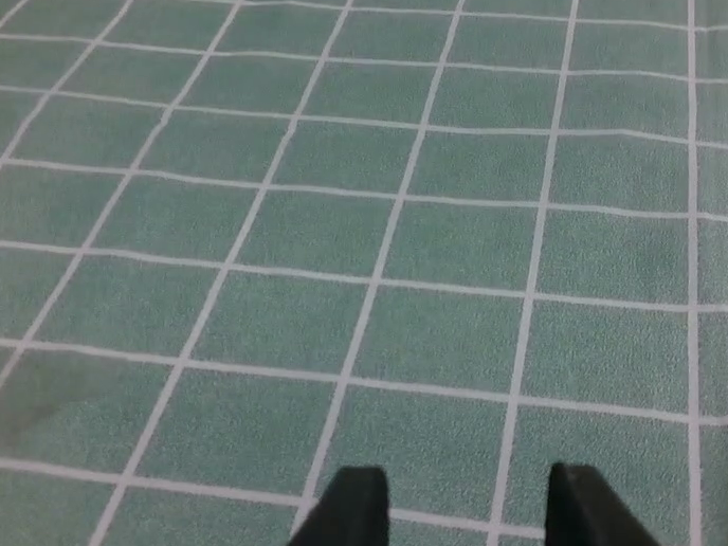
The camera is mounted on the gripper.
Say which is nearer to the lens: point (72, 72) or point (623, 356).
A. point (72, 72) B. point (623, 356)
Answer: B
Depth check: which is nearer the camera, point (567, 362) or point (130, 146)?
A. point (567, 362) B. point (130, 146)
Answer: A
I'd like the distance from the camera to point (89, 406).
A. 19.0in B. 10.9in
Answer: B
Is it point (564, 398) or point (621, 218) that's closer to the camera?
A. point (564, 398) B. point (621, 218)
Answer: A
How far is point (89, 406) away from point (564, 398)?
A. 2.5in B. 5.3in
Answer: B
